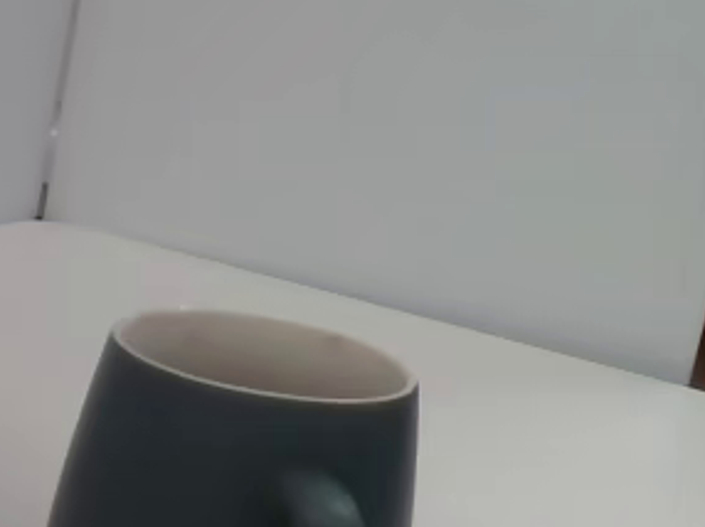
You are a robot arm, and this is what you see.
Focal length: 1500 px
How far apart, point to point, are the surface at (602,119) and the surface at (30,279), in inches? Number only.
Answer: 12.2
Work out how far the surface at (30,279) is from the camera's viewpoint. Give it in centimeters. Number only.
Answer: 78.1
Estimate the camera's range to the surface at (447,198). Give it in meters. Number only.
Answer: 0.836
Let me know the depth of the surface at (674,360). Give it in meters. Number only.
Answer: 0.804
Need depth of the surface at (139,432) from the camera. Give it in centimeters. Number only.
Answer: 36.9
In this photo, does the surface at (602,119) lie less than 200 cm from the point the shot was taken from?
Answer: yes
